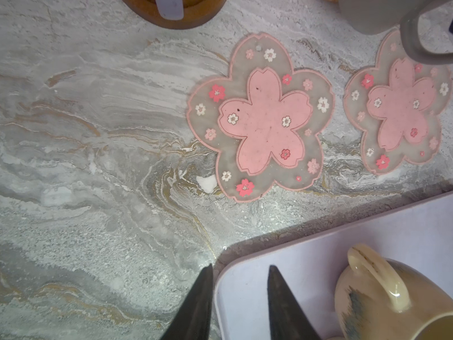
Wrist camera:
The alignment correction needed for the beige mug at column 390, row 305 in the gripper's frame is 0.131 metres to the right and 0.086 metres down.
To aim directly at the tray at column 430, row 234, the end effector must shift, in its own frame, down.
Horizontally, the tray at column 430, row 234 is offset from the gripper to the right.
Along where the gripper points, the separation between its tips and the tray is 0.131 metres.
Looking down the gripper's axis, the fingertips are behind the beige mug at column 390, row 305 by 0.034 metres.
